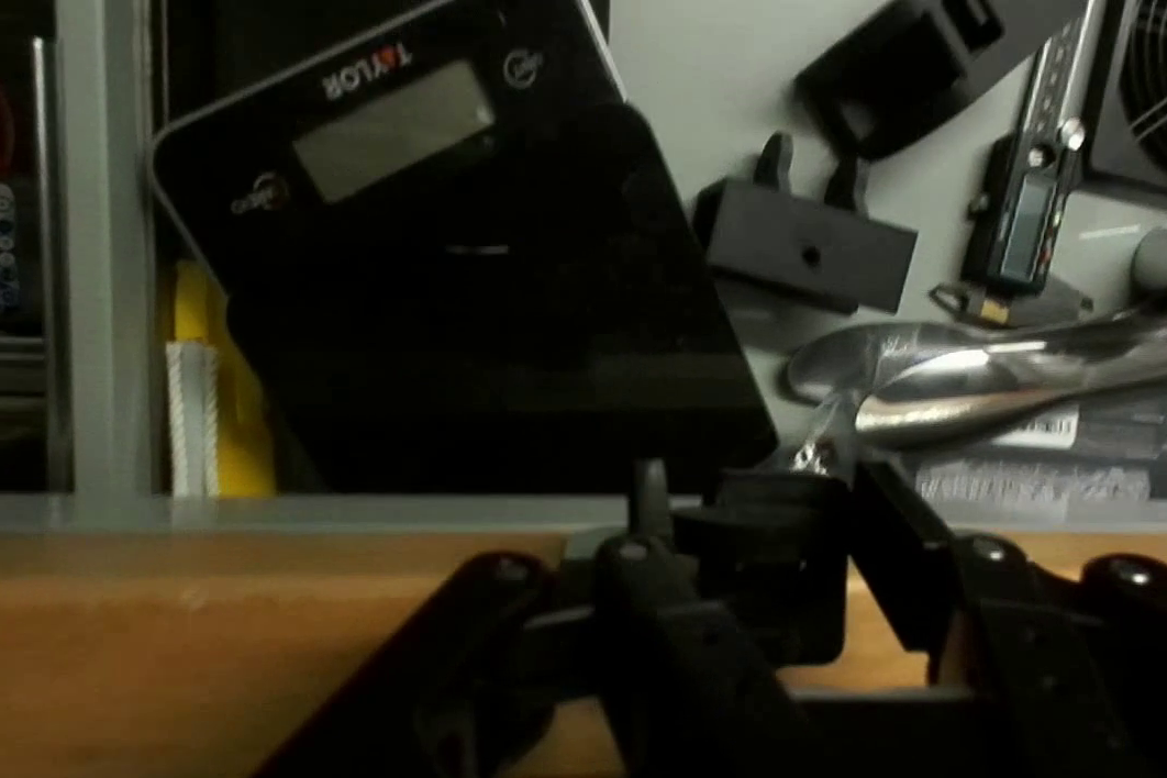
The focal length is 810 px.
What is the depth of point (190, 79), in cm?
25.7
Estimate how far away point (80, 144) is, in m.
0.23
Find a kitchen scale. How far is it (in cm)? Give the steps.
Pixel: (420, 199)
Edge pixels: (266, 387), (676, 193)
Apparent size = √((676 - 266)² + (387 - 193)²) = 454 px
Real size ≈ 15.0 cm
Depth = focal length × real size / apparent size = 810 × 15.0 / 454 = 26.8 cm
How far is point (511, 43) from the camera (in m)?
0.26
